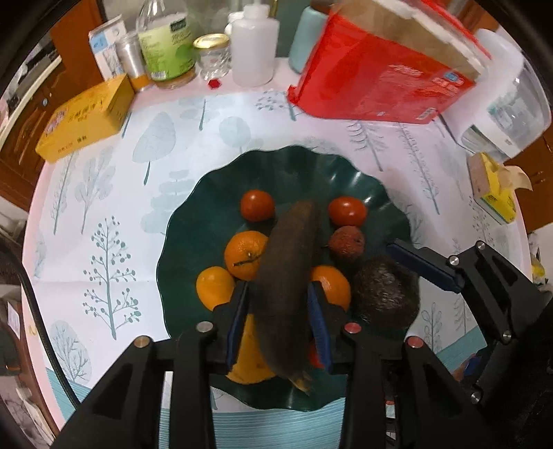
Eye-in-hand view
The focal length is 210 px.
Of the blackened banana located at [290, 276] and the lychee located at [345, 240], is the latter farther from the camera?
Options: Yes | No
Yes
Which of these two is further from the camera: point [218, 301], the dark green scalloped plate located at [366, 180]?
Options: the dark green scalloped plate located at [366, 180] | point [218, 301]
the dark green scalloped plate located at [366, 180]
So which is further, the red package located at [384, 79] or the dark avocado located at [385, 293]?
Options: the dark avocado | the red package
the red package
Range to point [451, 174]?
Options: 15.0 cm | 5.2 cm | 8.8 cm | 25.4 cm
25.4 cm
how far away is point [111, 287] from the camera in this shot
Options: 172.4 cm | 35.7 cm | 78.4 cm | 16.2 cm
16.2 cm
Which is the far one, point [386, 74] or point [433, 162]?
Options: point [433, 162] | point [386, 74]
point [433, 162]
Which of point [363, 134] and point [201, 266] is at the greater distance from the camera?
Options: point [201, 266] | point [363, 134]
point [363, 134]
